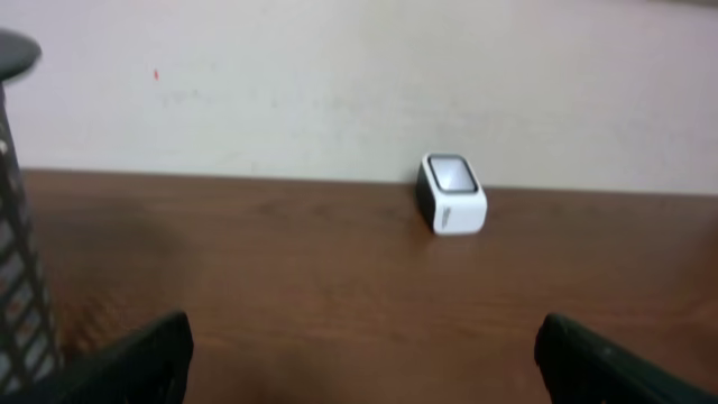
the depth at the spot at (5, 207)?
A) 0.27 metres B) 0.13 metres C) 0.09 metres D) 0.19 metres
=> D
Could you estimate how much farther the spot at (592, 24) is from the camera than the spot at (203, 287)?
A) 0.06 metres B) 0.10 metres C) 0.16 metres
=> C
What's the depth to the spot at (217, 312)?
A) 0.40 metres B) 0.26 metres
=> A
